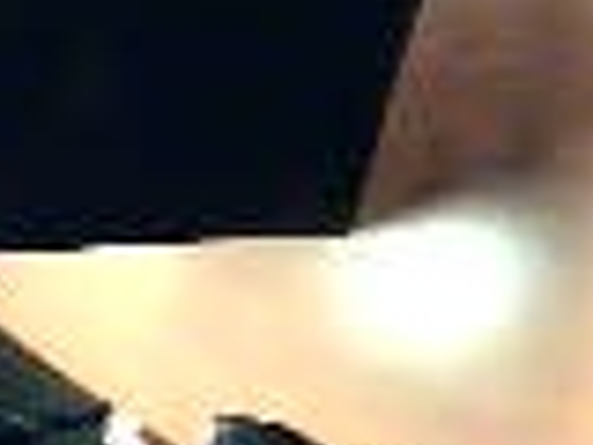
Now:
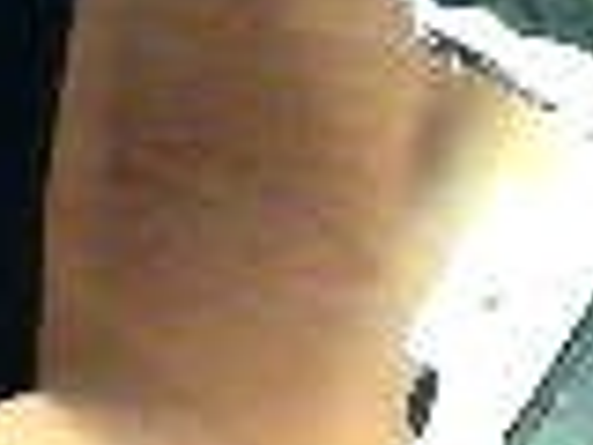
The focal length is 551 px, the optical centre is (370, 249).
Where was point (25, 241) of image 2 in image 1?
[383, 109]
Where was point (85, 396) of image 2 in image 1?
[413, 208]
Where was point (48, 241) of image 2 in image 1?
[394, 112]
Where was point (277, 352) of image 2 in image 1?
[580, 102]
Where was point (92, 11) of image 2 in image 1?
out of view
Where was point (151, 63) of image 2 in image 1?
out of view
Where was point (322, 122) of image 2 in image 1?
out of view
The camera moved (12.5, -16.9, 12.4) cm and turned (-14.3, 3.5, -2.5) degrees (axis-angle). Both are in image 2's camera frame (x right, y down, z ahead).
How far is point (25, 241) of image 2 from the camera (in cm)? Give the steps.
In image 1: (383, 109)
Lens distortion: too large to triangulate
Estimated depth ≈ 19.0 cm
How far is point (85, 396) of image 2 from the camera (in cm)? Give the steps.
In image 1: (413, 208)
Lens distortion: too large to triangulate
Estimated depth ≈ 20.5 cm
